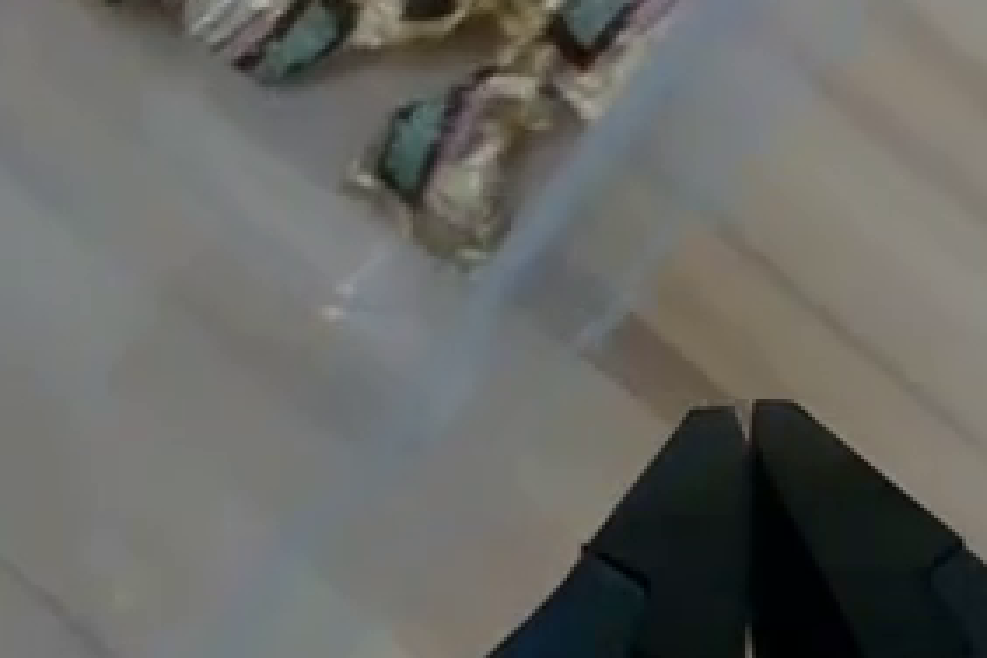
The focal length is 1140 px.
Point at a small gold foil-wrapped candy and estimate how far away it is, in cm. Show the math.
Position in the image: (435, 169)
Edges: (407, 234), (516, 76)
Apparent span = √((516 - 407)² + (234 - 76)²) = 192 px
Real span ≈ 4.3 cm
Distance = focal length × real span / apparent span = 1140 × 4.3 / 192 = 25.5 cm
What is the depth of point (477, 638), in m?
0.255
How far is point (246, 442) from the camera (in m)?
0.258
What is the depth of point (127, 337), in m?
0.260
